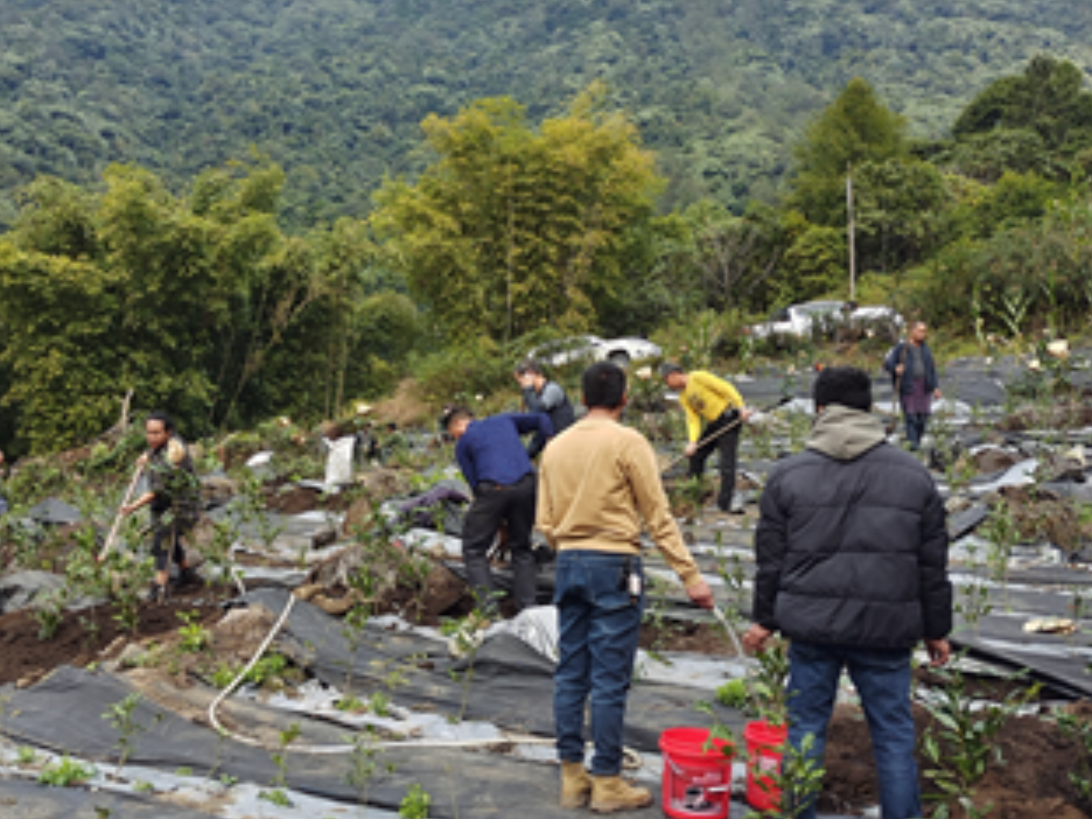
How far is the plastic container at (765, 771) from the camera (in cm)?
324.6
